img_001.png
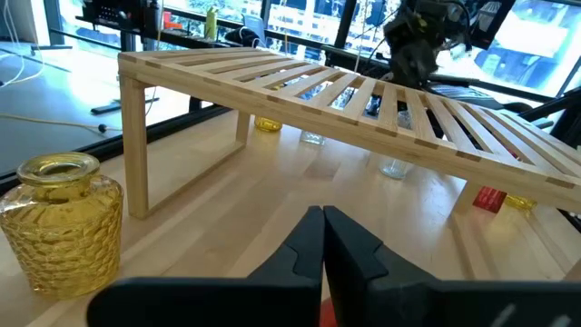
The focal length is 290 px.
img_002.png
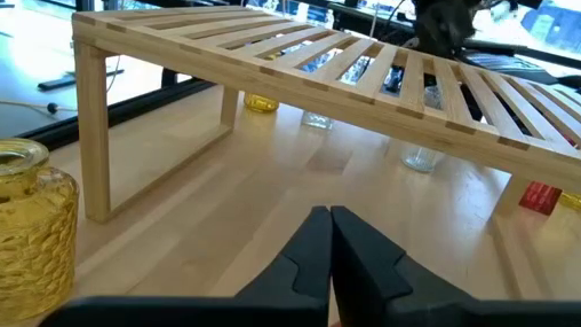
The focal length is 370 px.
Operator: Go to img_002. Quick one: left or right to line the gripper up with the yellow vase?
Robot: left
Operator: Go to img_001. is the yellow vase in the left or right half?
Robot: left
